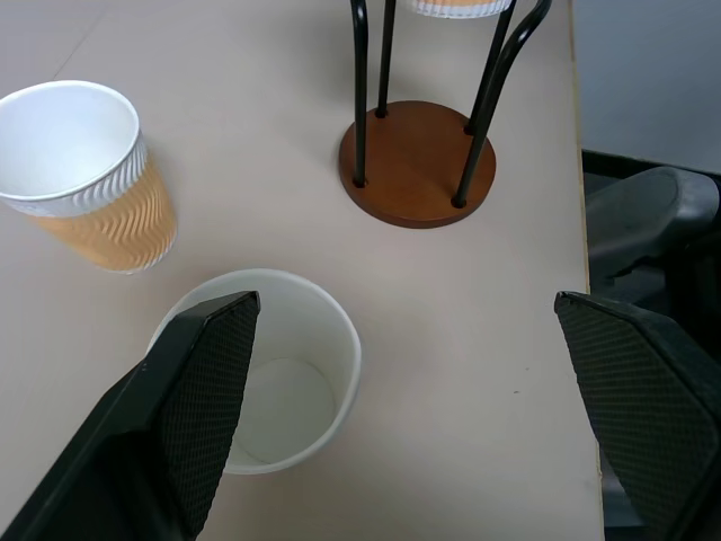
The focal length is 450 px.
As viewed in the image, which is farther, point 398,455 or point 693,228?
point 693,228

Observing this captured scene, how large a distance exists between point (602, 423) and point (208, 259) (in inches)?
9.15

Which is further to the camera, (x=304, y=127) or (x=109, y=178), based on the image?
(x=304, y=127)

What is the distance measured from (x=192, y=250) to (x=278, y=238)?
5.3 centimetres

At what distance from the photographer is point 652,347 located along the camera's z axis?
0.230 feet

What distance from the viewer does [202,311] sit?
8.4 centimetres

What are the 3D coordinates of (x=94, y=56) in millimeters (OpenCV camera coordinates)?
(-212, -172, 348)

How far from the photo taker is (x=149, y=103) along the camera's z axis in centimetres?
32.5

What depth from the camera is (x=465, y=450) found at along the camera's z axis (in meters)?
0.223

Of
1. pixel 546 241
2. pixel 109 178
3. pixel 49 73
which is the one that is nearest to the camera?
pixel 109 178

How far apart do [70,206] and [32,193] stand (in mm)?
41

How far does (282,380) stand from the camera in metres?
0.235

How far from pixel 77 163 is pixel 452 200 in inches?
8.43

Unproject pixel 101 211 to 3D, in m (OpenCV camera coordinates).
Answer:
(-0.120, -0.029, 0.204)

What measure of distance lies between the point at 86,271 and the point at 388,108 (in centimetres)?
22.4

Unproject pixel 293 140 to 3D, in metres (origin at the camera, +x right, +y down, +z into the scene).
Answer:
(-0.047, -0.093, 0.311)

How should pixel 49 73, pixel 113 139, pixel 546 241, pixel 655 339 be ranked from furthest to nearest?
pixel 49 73 → pixel 546 241 → pixel 113 139 → pixel 655 339

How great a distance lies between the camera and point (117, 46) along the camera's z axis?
35.4 centimetres

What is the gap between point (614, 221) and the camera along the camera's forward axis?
18.00 inches

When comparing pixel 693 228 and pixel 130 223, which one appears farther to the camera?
pixel 693 228

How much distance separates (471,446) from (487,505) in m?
0.027

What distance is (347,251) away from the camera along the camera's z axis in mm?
273

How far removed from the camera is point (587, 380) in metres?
0.091
